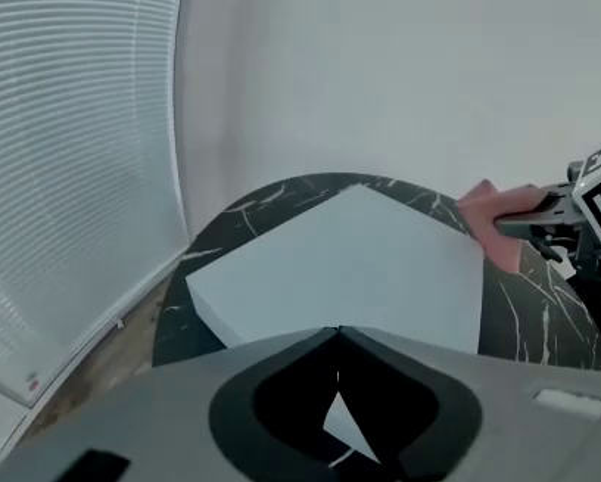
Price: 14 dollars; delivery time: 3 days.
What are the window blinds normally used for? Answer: Blocking light and giving privacy.
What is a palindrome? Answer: A palindrome is a word or phrase that reads the same forwards and backwards.
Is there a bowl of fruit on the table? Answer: No, there isn't.
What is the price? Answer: The price is 14 dollars.
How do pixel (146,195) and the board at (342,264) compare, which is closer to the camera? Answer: The board at (342,264)
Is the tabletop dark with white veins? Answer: Yes, it is.
